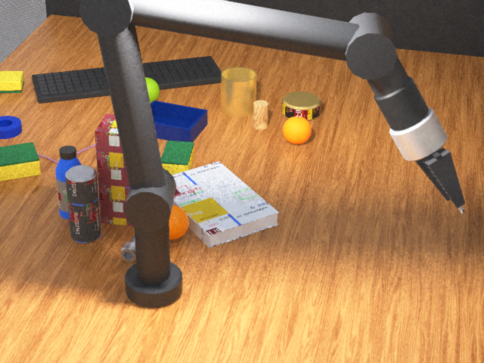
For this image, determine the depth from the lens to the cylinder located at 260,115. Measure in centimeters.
About 207cm from the camera.

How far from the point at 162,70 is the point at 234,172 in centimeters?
About 47cm apart.

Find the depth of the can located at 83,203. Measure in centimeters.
The can located at 83,203 sits about 166cm away.

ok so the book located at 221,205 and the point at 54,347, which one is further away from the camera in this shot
That would be the book located at 221,205.

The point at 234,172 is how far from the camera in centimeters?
The camera is 193cm from the point at 234,172.

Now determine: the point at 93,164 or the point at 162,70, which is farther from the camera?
Farther: the point at 162,70

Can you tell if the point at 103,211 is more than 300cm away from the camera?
No

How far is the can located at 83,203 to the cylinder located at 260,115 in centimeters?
They're about 54cm apart.

